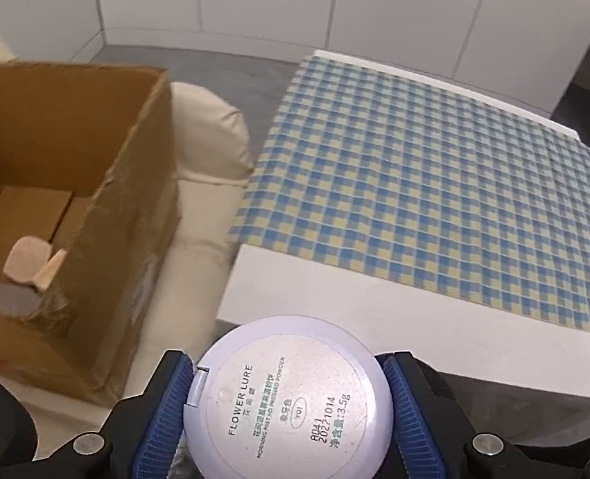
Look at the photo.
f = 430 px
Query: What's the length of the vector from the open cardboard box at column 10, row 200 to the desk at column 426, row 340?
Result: 579 mm
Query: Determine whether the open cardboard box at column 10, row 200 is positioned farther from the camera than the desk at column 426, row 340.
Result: Yep
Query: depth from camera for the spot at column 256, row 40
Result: 1425 mm
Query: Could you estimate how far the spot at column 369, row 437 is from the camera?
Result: 96 mm
